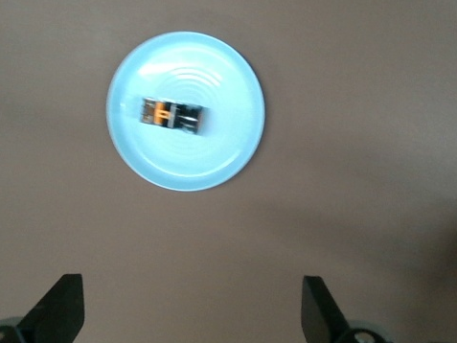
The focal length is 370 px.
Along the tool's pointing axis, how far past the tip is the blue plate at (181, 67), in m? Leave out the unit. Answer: 0.288
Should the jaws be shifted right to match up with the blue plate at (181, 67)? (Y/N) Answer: N.
